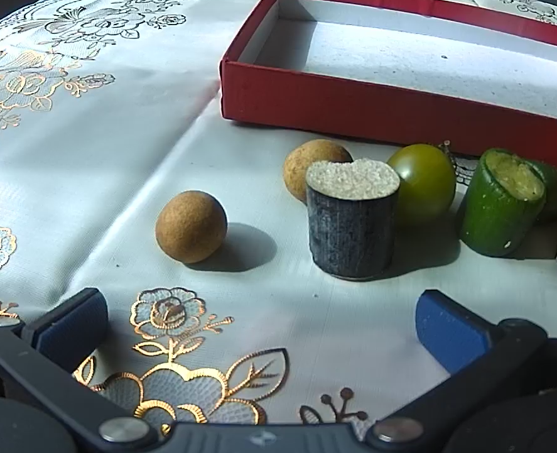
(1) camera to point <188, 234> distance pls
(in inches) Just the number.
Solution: 6.4
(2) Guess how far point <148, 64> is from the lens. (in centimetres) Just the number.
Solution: 30.0
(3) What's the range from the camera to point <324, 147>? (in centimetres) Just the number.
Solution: 19.0
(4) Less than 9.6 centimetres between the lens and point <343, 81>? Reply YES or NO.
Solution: NO
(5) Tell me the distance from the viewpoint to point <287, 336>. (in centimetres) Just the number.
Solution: 14.9
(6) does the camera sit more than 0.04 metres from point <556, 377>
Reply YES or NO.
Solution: YES
